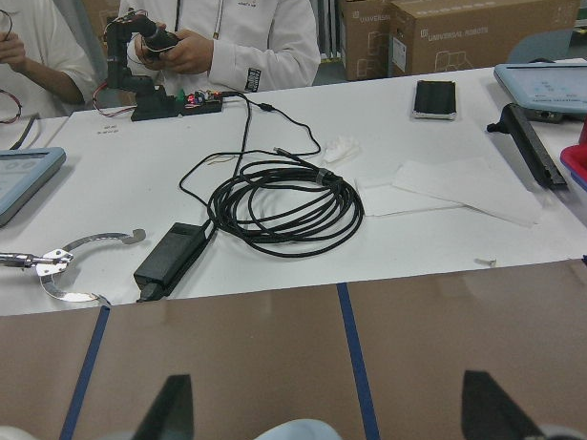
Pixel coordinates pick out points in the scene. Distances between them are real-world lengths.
spatial distance the point at <197, 335> to the point at <410, 257>: 29.9 centimetres
the point at <400, 349> to the point at <94, 180> straight line: 63.4 centimetres
camera-to-point at <400, 349> distance: 38.2 centimetres
distance from camera to the point at <197, 335>: 41.3 centimetres
the point at <410, 257>-the point at <94, 180> closer to camera: the point at <410, 257>
farther of the point at <213, 41> and the point at <190, 422>: the point at <213, 41>
